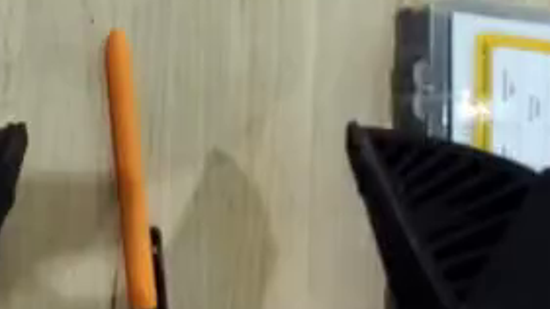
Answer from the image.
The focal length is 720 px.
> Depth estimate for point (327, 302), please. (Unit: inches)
13.6 in
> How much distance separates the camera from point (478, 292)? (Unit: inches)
5.8 in
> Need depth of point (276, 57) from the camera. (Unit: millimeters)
327 mm
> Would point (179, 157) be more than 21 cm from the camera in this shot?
yes
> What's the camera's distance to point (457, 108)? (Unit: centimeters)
33.5 cm
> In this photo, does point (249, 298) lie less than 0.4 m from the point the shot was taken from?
yes
